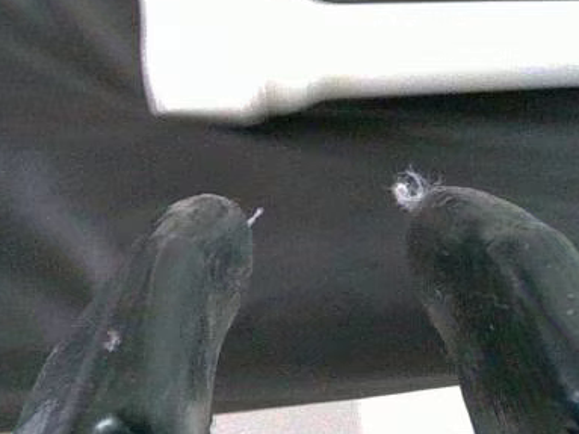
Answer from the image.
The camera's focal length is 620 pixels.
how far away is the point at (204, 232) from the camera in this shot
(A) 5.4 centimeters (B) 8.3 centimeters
(B) 8.3 centimeters

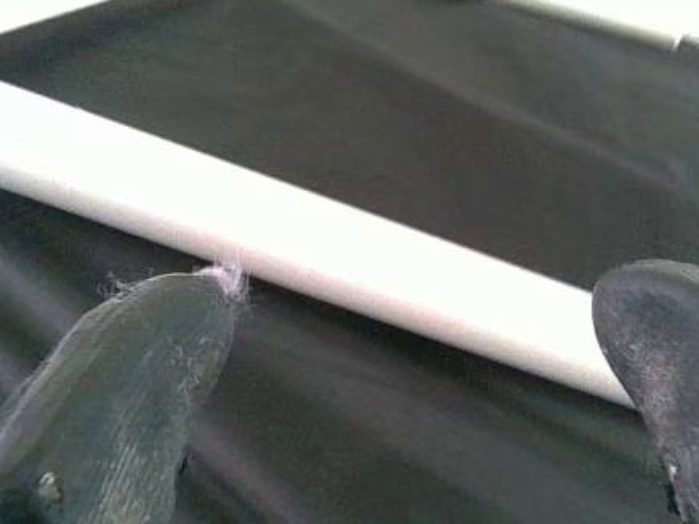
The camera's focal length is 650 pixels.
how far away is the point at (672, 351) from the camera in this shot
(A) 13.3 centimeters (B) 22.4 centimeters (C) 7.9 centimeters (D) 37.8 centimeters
(C) 7.9 centimeters

